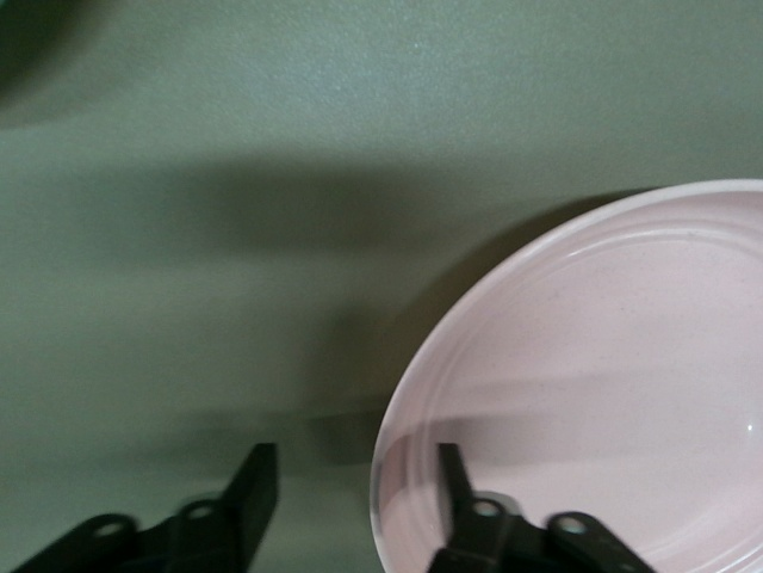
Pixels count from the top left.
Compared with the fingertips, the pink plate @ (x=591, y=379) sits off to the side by 83 millimeters to the right.
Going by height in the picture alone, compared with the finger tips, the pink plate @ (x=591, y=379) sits higher.
